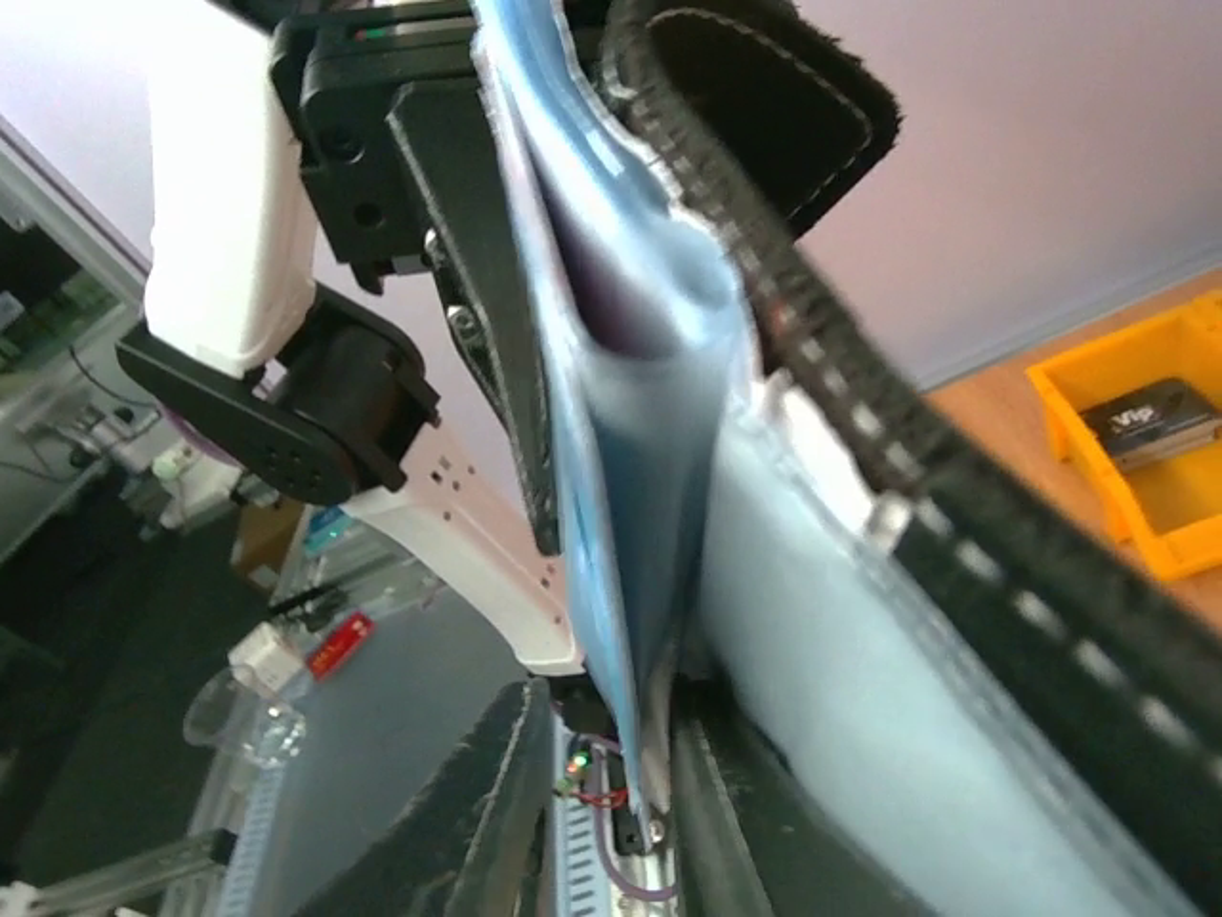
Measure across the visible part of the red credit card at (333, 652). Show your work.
Actual span ≈ 8.9 cm
Edges: (313, 676), (365, 616)
Span in pixels = √((365 - 313)² + (676 - 616)²) = 79 px
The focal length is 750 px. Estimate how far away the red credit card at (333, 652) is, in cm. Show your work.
Distance = focal length × actual span / span in pixels = 750 × 8.9 / 79 = 84.5 cm
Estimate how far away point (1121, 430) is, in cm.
56.2
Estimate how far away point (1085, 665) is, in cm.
5.0
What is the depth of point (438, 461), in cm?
42.3
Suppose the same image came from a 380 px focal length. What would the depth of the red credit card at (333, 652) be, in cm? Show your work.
Distance = focal length × actual span / span in pixels = 380 × 8.9 / 79 = 42.8 cm
